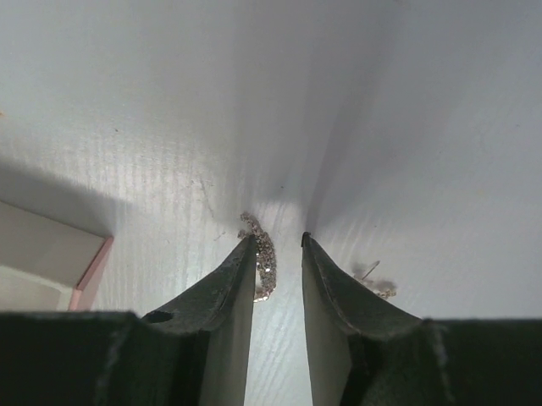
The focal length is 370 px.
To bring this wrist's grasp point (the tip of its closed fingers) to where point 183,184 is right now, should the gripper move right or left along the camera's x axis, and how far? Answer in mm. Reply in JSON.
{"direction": "left", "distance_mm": 36}

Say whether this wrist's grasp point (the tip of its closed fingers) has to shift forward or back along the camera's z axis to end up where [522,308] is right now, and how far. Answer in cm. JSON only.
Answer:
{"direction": "forward", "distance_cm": 2.3}

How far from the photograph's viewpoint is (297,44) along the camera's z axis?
0.364ft

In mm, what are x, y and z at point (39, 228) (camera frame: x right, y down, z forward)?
(-86, 10, 138)

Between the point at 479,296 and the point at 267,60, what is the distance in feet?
0.473

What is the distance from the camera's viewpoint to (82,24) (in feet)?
0.355

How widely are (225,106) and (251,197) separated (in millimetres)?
36

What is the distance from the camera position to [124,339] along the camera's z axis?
3.3 centimetres

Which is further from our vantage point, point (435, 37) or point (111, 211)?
point (111, 211)

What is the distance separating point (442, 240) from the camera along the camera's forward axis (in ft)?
0.494

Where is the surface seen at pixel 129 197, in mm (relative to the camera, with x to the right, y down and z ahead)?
(-53, -2, 139)

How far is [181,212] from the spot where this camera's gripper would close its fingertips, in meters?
0.041

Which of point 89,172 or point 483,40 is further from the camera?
point 89,172

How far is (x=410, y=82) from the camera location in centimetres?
11.7

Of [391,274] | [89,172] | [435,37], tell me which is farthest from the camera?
[391,274]

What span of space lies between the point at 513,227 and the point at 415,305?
0.182 feet

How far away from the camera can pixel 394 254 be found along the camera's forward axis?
0.154m

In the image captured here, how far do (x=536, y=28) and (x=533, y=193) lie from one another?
0.062 metres

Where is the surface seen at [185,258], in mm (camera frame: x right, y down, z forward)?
(-36, 23, 155)

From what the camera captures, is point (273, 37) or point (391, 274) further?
point (391, 274)

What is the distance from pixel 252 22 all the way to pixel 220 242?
0.083 metres

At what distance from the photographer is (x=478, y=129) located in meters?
0.125

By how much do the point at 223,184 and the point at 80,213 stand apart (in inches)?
2.27

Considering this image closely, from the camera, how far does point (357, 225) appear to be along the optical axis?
146 mm

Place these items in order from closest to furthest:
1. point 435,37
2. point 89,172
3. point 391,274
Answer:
point 435,37 < point 89,172 < point 391,274

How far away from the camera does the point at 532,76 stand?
11.5 cm

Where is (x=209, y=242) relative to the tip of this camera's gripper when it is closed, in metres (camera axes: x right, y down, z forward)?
(-0.028, -0.001, 0.001)
